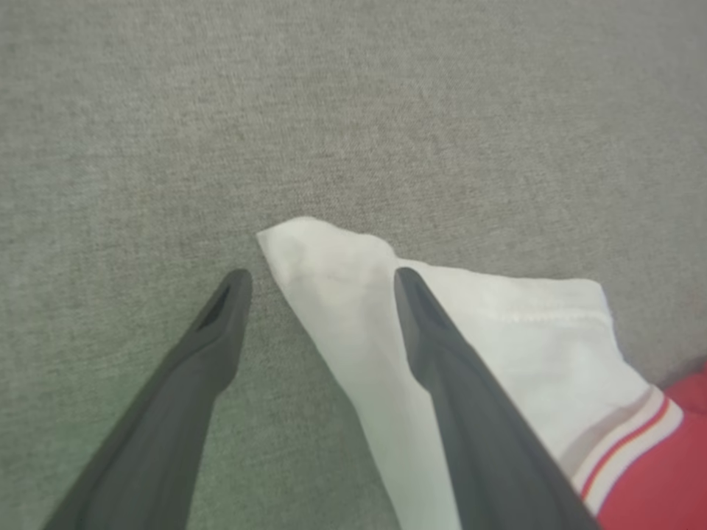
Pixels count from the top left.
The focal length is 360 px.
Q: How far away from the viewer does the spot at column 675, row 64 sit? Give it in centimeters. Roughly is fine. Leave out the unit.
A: 21
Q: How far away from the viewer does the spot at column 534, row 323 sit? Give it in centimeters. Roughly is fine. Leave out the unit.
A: 15
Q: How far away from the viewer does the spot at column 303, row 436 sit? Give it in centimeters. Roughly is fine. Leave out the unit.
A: 12
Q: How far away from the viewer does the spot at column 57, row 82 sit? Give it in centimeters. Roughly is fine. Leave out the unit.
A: 12
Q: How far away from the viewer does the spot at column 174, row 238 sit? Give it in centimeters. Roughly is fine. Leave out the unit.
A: 12
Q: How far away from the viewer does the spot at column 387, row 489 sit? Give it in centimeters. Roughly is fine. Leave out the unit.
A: 12
